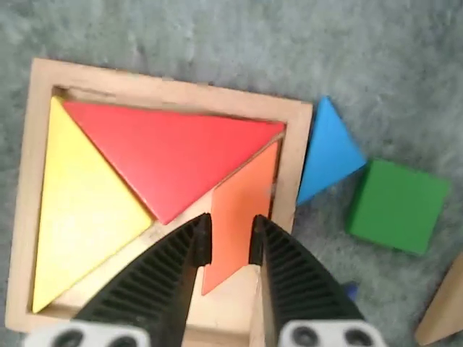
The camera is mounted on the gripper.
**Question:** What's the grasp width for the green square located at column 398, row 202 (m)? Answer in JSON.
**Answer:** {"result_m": 0.036}

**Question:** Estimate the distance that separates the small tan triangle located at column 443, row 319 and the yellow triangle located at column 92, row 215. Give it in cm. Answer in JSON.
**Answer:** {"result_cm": 16.6}

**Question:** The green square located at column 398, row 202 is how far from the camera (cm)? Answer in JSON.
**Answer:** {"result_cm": 14.5}

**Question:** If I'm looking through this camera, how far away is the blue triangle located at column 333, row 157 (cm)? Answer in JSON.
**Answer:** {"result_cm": 14.2}

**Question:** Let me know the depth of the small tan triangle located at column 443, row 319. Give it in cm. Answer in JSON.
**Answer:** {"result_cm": 14.8}

